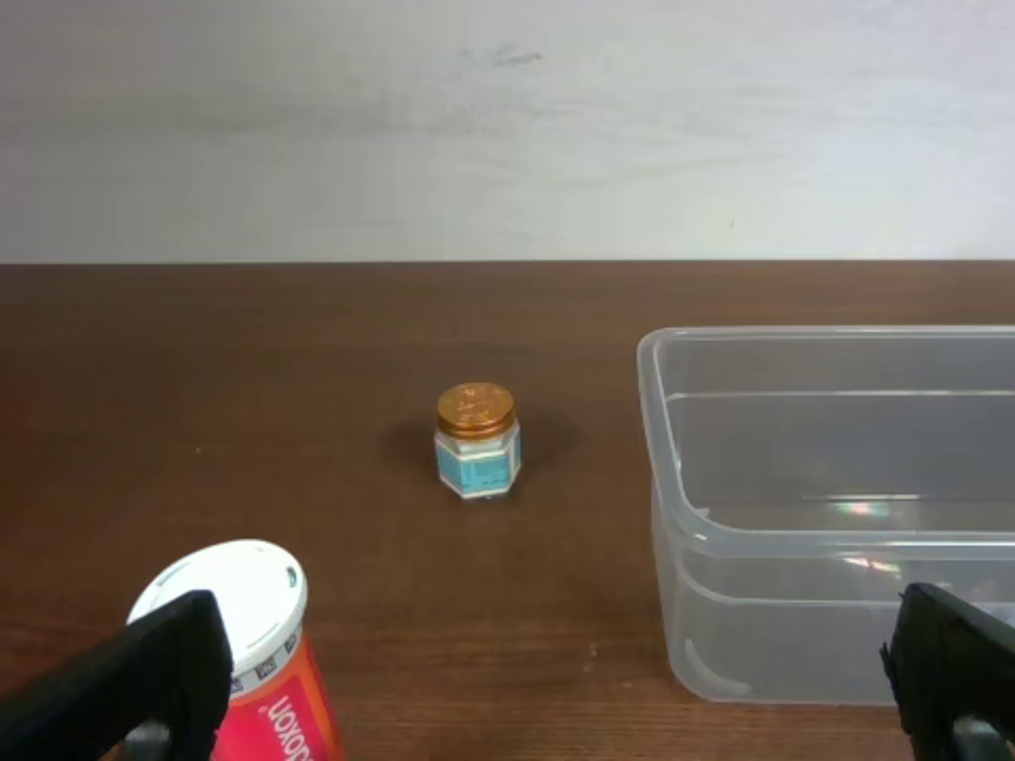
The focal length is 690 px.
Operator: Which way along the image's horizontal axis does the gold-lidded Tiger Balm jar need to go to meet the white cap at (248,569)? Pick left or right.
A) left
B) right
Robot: A
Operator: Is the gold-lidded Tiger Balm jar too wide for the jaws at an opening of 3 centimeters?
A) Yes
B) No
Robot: A
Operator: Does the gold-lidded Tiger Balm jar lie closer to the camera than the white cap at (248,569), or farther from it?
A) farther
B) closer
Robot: A
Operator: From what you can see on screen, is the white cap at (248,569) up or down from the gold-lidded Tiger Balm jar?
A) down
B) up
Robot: A
